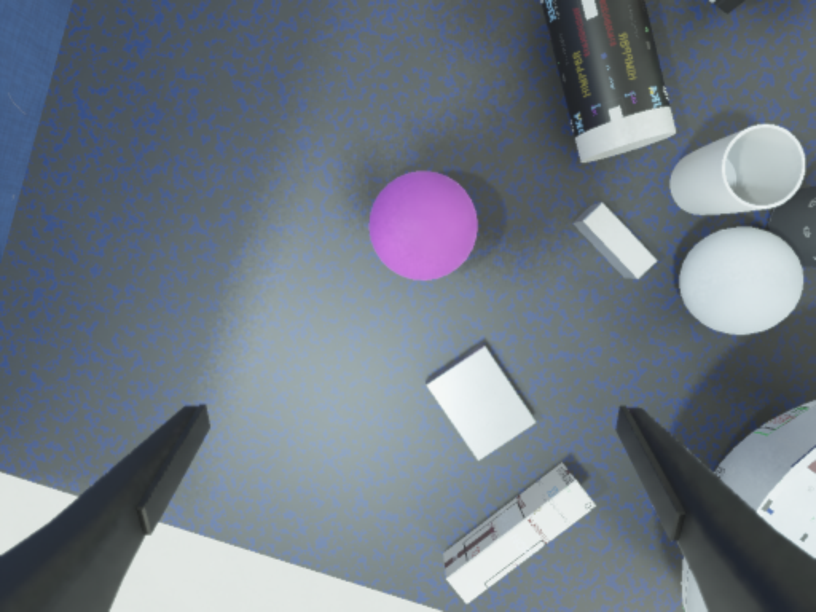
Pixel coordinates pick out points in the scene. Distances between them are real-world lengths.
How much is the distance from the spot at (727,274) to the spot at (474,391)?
6.6 inches
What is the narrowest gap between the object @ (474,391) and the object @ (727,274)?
4.8 inches
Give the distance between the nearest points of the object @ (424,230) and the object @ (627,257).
2.7 inches
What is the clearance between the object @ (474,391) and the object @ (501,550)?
1.5 inches
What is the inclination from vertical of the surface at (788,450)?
4°
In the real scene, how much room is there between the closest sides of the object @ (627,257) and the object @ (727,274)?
0.6 inches
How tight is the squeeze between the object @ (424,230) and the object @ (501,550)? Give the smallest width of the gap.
6.1 inches
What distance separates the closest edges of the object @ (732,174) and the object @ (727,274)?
0.4 inches
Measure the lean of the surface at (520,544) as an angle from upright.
90°
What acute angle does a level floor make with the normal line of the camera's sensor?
85°
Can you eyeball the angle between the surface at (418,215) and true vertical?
80°
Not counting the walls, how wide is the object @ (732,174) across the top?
1.7 inches
